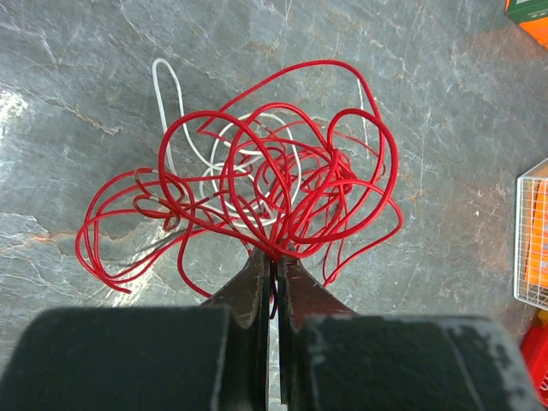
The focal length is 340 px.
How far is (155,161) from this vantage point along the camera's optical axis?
19.6 cm

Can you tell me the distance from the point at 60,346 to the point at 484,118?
1.458 feet

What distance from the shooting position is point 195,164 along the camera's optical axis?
0.685ft

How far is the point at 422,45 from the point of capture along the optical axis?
302mm

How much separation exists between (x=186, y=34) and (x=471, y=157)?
0.33 metres

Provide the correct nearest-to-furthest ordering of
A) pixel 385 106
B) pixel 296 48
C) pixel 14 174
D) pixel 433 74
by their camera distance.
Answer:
pixel 14 174 → pixel 296 48 → pixel 385 106 → pixel 433 74

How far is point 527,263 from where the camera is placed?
18.94 inches

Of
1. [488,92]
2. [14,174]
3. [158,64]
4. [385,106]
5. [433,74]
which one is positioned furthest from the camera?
[488,92]

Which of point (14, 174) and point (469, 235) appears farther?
point (469, 235)

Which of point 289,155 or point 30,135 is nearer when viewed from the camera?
point 30,135

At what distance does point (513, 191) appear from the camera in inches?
17.65

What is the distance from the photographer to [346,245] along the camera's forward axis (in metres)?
0.29

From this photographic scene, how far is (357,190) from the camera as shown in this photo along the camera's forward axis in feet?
0.95

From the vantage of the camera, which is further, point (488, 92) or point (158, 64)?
point (488, 92)

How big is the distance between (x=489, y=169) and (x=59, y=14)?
438 millimetres

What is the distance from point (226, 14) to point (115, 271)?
168 millimetres

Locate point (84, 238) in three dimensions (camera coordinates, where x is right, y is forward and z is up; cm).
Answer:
(-10.7, 18.3, -1.8)

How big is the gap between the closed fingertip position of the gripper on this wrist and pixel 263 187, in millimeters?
93

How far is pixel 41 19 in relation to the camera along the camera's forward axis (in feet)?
0.52

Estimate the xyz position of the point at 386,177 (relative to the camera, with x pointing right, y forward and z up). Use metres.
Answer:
(0.098, 0.306, 0.026)

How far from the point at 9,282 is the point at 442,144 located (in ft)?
1.20

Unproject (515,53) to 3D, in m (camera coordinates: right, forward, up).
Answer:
(0.278, 0.391, 0.180)

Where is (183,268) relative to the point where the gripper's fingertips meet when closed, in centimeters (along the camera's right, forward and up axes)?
(-5.9, 6.7, -2.1)

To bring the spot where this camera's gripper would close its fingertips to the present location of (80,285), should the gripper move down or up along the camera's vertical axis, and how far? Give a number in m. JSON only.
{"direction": "down", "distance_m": 0.025}

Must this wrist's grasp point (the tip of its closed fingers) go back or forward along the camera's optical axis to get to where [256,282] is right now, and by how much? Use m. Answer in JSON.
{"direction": "back", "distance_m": 0.055}

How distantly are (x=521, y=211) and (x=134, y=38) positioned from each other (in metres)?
0.51

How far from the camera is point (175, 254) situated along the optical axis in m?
0.21
